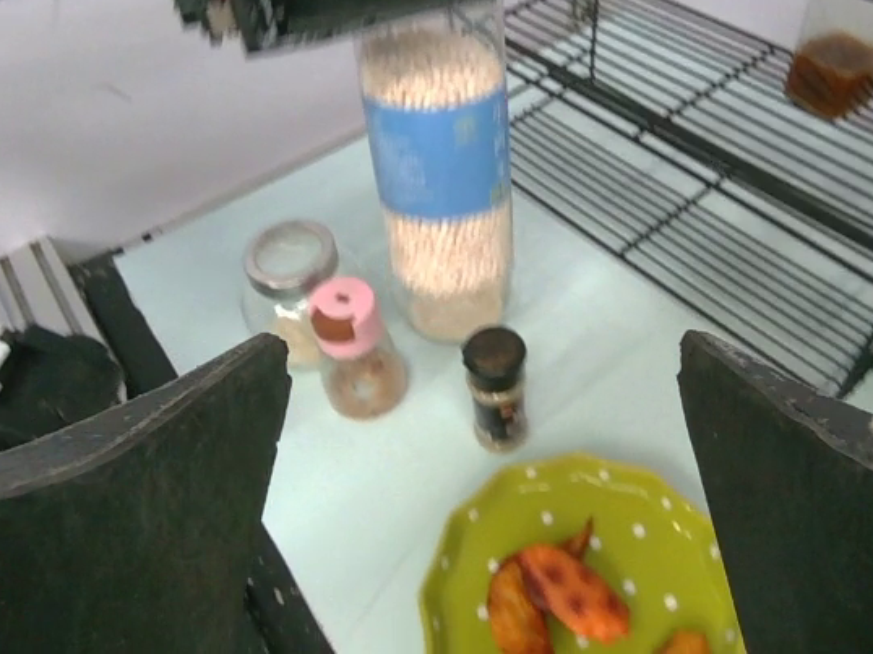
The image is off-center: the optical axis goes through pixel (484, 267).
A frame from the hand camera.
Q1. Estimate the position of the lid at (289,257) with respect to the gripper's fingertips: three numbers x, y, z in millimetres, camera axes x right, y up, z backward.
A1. -143, 25, -366

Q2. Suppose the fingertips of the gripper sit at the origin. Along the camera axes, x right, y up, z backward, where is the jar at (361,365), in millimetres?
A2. -87, -53, -346

